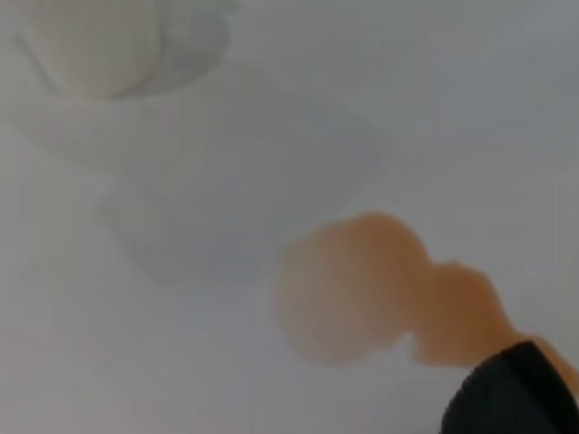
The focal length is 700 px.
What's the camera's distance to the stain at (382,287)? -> Its depth is about 258 millimetres.
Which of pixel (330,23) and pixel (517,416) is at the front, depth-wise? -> That would be pixel (517,416).
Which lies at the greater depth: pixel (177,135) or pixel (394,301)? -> The more distant is pixel (177,135).
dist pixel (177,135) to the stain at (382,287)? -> Approximately 118 millimetres.
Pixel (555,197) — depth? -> I'd estimate 274 millimetres.
